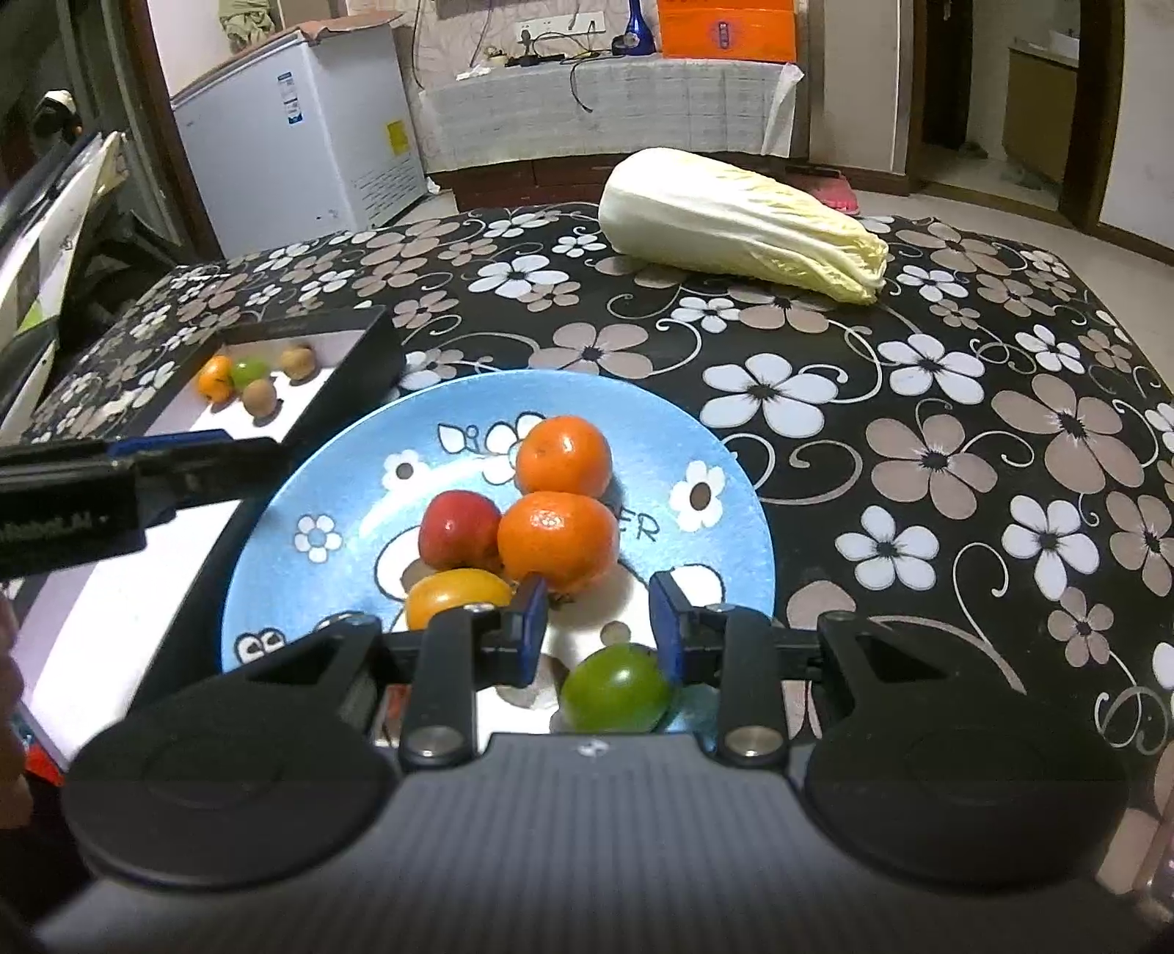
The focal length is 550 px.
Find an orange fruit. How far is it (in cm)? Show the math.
Pixel: (564, 455)
Opposite edges: (518, 452), (611, 458)
Size in pixels = sqrt((611 - 518)^2 + (458 - 452)^2) = 93 px
Physical size ≈ 3.7 cm
Distance = focal length * physical size / size in pixels = 550 * 3.7 / 93 = 21.9 cm
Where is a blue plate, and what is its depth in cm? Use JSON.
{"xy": [336, 541], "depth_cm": 22.3}
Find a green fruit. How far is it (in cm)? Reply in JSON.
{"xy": [617, 690], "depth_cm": 12.5}
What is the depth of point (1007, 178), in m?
1.982
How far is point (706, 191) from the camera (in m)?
0.326
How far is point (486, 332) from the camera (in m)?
0.349
